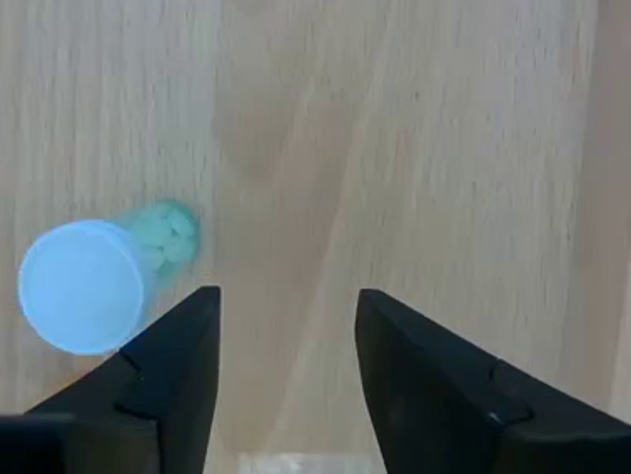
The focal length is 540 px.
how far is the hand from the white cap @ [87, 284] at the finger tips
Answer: Something like 4.2 centimeters.
